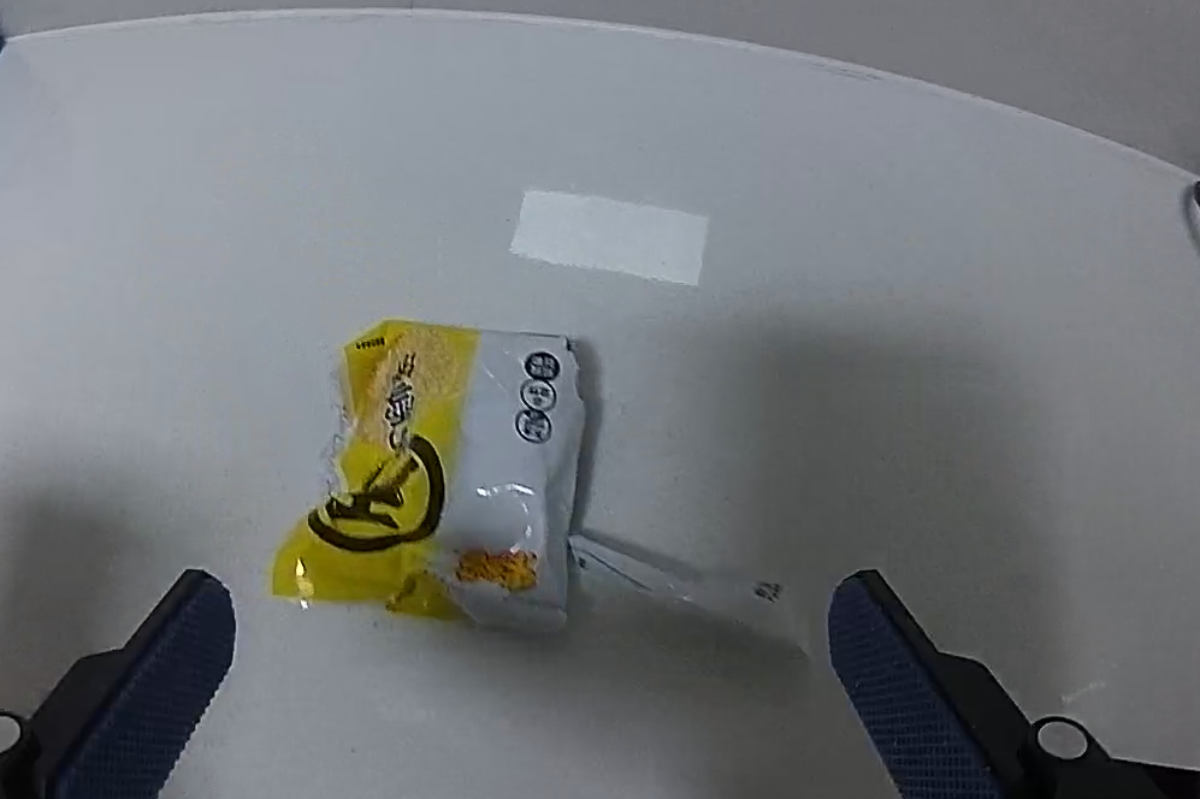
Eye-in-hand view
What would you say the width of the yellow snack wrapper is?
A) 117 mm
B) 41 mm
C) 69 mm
C
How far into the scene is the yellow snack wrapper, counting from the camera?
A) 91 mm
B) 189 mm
B
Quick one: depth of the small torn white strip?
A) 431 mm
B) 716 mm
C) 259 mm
C
